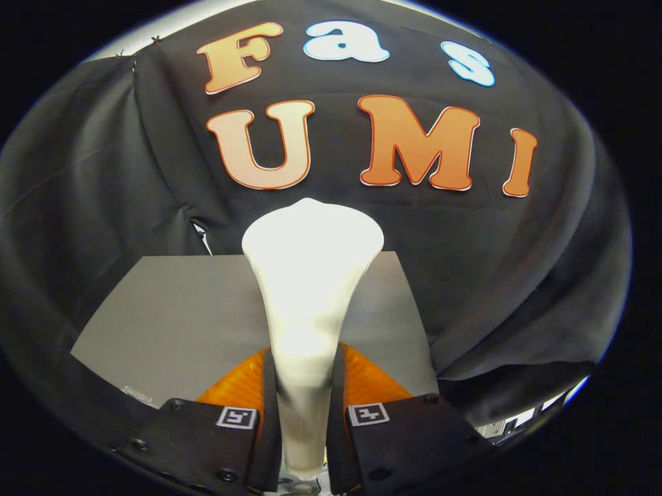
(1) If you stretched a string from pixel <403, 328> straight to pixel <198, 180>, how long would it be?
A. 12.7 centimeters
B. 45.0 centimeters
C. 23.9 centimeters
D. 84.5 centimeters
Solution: D.
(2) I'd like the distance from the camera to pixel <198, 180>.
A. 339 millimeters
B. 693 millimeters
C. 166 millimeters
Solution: B.
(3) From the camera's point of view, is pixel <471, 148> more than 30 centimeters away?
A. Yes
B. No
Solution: A.
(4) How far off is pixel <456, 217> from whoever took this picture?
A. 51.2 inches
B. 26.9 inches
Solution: B.
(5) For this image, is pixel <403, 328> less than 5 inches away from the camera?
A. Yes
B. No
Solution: B.
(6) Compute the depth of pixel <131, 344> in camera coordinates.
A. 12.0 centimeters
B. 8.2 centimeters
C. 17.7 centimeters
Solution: C.
